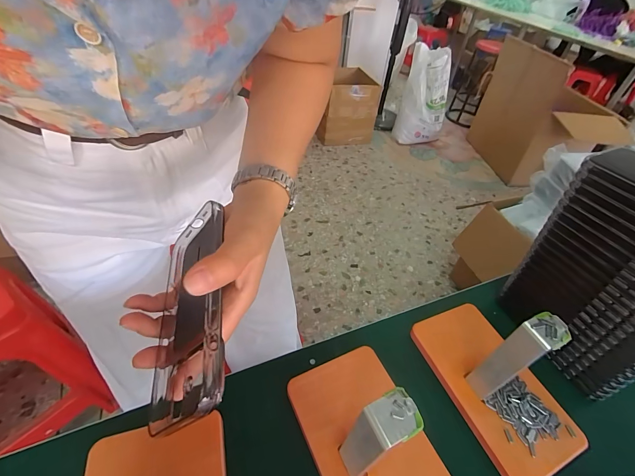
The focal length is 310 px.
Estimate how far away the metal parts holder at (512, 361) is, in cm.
29.0
